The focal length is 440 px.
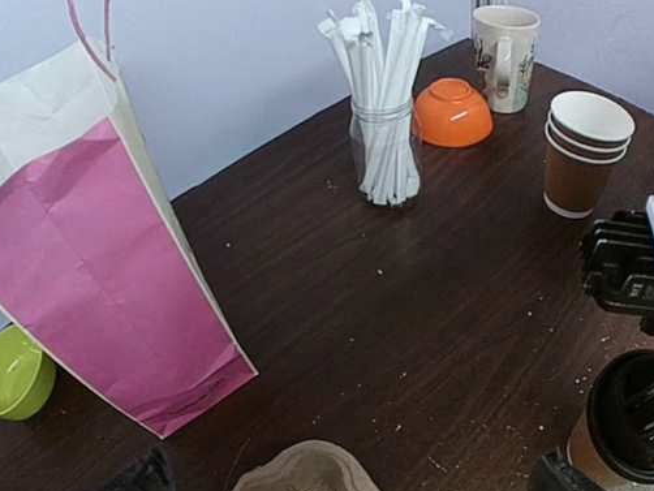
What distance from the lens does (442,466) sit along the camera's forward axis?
0.979 ft

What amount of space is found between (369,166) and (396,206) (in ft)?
0.187

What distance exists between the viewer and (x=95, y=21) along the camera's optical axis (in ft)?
1.306

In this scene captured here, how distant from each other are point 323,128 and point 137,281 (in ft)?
1.413

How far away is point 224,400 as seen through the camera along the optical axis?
1.210 feet

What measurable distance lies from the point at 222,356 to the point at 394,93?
0.276 metres

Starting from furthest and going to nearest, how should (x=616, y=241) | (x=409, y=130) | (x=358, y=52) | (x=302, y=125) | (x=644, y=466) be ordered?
(x=302, y=125) > (x=409, y=130) > (x=358, y=52) > (x=644, y=466) > (x=616, y=241)

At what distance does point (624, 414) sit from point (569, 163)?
26.0cm

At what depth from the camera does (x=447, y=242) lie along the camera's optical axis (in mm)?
442

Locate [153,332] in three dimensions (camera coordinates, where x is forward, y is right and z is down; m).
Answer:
(0.274, -0.117, 0.057)

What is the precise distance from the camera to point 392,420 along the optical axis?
33.2cm

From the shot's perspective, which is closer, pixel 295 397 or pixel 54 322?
pixel 54 322

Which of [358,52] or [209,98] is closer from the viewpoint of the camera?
[358,52]

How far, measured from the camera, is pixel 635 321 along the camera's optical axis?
338 mm

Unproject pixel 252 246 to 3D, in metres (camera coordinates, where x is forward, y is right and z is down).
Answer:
(0.487, -0.084, 0.001)

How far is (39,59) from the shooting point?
0.382 m

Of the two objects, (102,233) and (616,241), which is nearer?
(616,241)

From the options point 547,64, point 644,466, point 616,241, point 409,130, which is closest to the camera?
point 616,241

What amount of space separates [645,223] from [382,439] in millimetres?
262

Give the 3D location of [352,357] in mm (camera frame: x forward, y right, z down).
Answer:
(376, 22, 98)

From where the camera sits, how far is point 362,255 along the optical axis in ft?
1.478

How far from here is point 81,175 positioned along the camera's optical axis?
0.631 ft

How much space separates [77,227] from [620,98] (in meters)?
0.746
